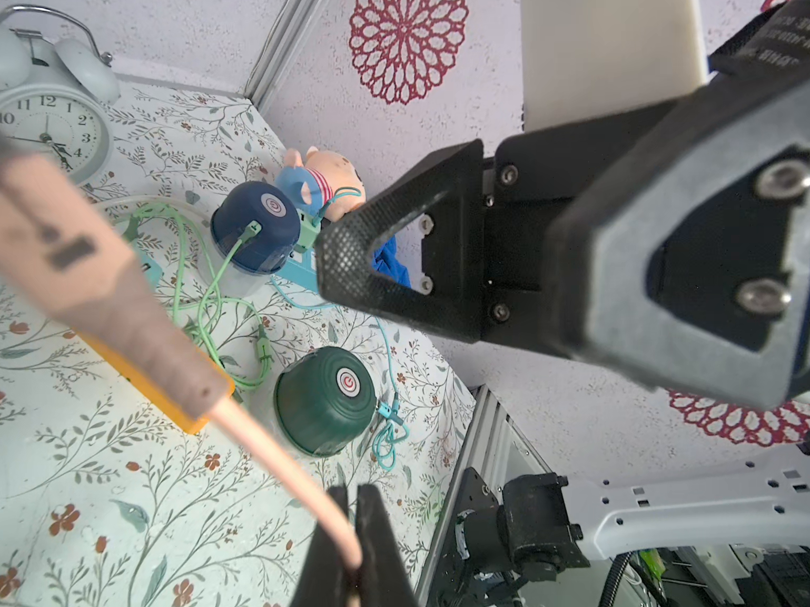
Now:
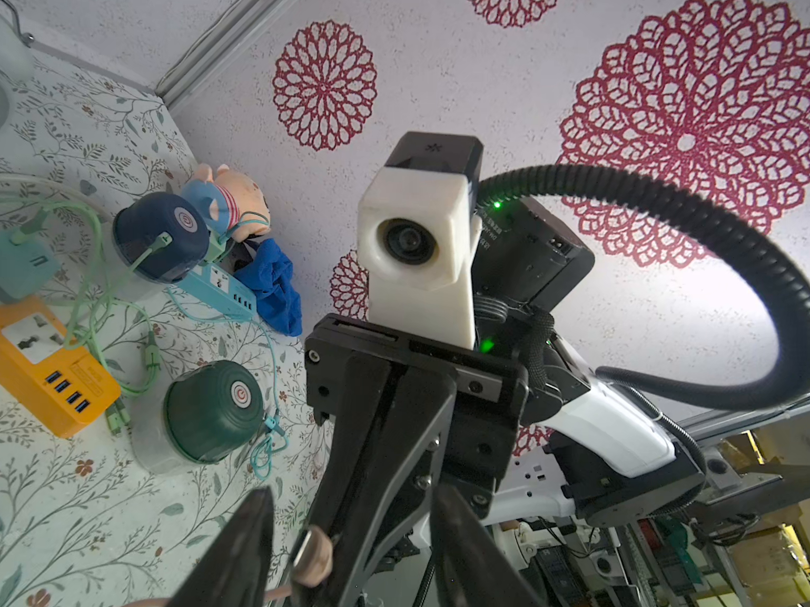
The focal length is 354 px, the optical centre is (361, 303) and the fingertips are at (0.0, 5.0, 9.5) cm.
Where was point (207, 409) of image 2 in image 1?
[314, 401]
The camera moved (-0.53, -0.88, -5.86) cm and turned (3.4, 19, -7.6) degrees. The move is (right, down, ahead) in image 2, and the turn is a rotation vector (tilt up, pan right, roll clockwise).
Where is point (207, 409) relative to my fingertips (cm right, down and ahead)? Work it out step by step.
Match in image 1: (314, 401)
Lens distortion: small
Corrected for the turn = (314, 401) rotated by (-3.4, -19, 7.6) degrees = (165, 420)
Parallax in x = 165 - 207 = -42 px
Pixels from centre = 165 - 361 = -196 px
Depth = (focal length · move right - pixels from centre · move ahead) / parallax = (354 · (-0.53) - (-196) · (-5.86)) / (-42) = (-187.62 - 1148.56) / (-42) = -1336.18 / (-42) = 31.8 cm
Right of the camera ≈ -13.8 cm
Down from the camera ≈ 9.0 cm
From the fingertips = (right, down, depth) - fingertips = (-13.8, 9.0, 31.8) - (0.0, 5.0, 9.5) = (-13.8, 4.0, 22.3) cm
Would the fingertips close on that exact spot? no
